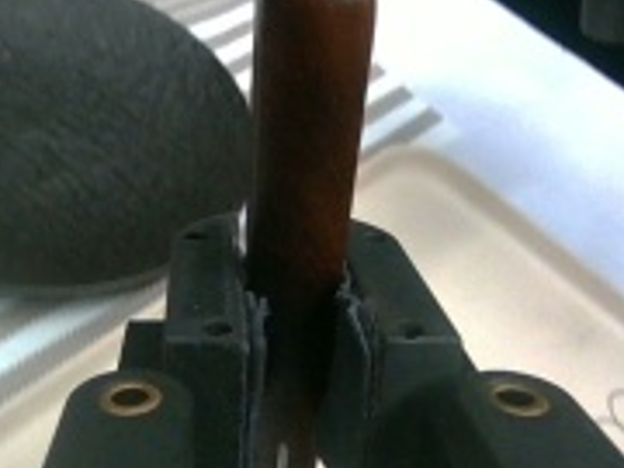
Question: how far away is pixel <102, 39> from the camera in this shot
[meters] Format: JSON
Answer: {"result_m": 0.384}

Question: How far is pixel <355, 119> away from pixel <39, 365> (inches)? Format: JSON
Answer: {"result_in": 8.9}

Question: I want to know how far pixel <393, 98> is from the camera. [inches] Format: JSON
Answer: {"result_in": 18.4}

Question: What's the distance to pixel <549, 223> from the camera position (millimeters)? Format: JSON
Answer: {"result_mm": 441}

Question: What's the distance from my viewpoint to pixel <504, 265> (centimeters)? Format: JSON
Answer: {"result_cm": 40.2}

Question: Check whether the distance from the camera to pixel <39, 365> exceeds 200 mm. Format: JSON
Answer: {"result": true}

